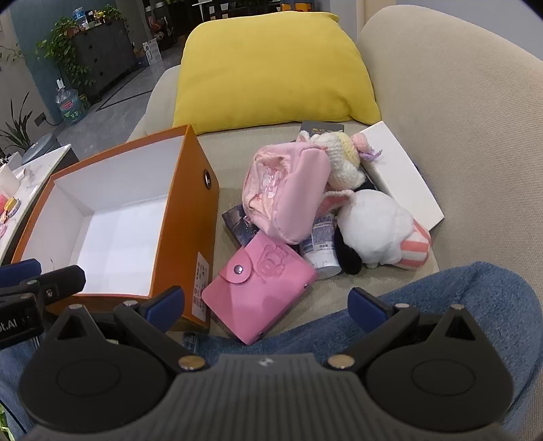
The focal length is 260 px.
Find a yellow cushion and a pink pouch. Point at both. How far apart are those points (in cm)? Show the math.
Yellow cushion: at (275, 68), depth: about 44.4 cm
Pink pouch: at (288, 190), depth: about 22.2 cm
Gap across the image: about 29.5 cm
Depth gap = 44.4 - 22.2 = 22.2 cm
Straight-line distance = sqrt(gap across the image^2 + depth gap^2) = sqrt(29.5^2 + 22.2^2) = 36.9 cm
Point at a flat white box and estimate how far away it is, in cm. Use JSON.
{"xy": [400, 173], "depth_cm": 28.6}
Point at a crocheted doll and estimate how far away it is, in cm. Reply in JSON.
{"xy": [343, 156], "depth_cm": 25.9}
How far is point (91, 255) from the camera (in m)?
0.367
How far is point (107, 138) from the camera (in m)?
1.687
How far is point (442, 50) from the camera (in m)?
0.251
